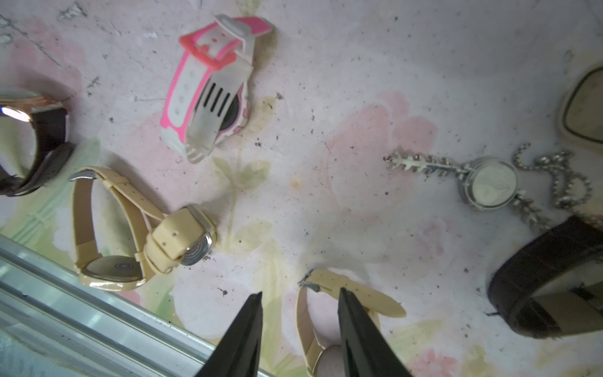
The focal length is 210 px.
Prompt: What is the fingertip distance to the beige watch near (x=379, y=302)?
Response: 1.8 inches.

